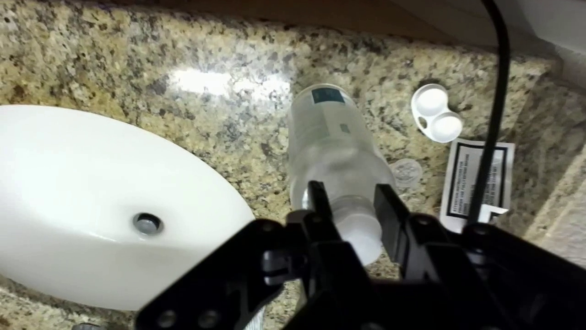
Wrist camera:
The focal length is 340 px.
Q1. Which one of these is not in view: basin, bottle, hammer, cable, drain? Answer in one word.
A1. Hammer

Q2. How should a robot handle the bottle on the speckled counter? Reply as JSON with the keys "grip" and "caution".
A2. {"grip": "close the fingers gently around the body of the bottle", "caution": "avoid squeezing hard and keep it upright when lifting"}

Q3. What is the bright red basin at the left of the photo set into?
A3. The basin is actually white, and it is set into a speckled stone counter.

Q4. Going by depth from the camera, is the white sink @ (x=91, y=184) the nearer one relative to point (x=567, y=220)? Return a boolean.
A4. False

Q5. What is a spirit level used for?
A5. A spirit level is used to check whether a surface is perfectly horizontal or vertical.

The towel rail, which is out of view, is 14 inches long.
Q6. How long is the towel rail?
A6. 14 inches

